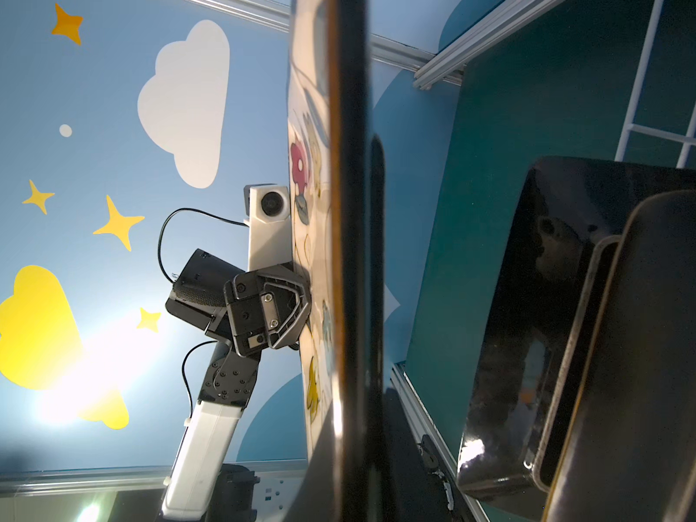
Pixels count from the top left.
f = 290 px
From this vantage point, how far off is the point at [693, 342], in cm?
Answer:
10.9 cm
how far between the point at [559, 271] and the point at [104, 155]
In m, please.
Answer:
0.786 m
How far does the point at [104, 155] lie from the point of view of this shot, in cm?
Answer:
59.9 cm
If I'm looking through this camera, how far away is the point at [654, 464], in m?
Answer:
0.120 m
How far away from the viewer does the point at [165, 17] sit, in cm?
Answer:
55.4 cm
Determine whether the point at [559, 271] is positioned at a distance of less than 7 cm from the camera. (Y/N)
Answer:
N
